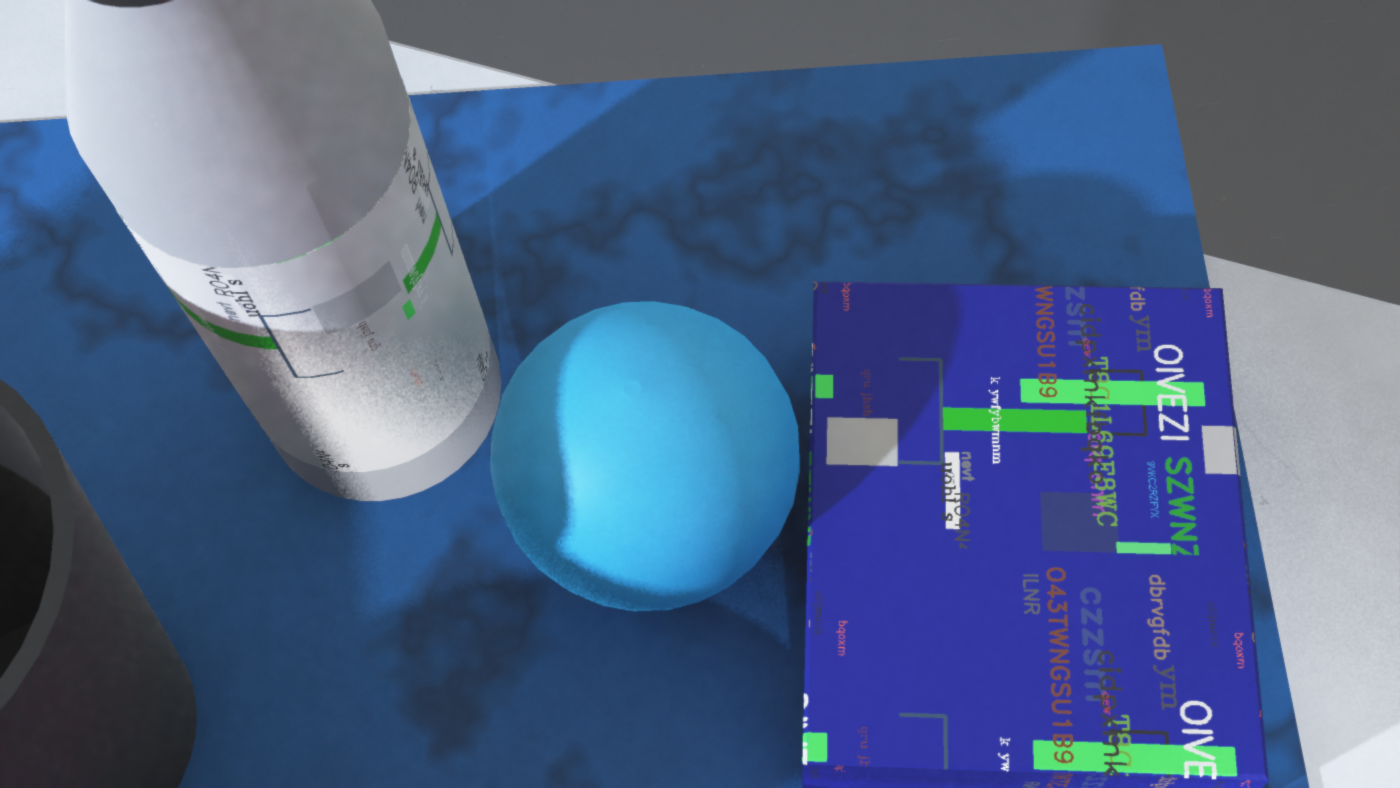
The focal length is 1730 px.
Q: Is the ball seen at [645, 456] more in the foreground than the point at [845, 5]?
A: Yes
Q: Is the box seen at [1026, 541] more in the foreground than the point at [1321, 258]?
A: Yes
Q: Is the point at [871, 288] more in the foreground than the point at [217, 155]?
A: No
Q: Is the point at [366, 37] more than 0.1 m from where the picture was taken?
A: Yes
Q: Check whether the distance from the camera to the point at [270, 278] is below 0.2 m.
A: No
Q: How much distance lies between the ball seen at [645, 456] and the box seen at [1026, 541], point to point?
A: Close to 0.072 m.
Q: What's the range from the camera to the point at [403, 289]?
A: It's about 0.290 m away.
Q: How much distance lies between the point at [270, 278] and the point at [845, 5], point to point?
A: My estimate is 1.219 m.
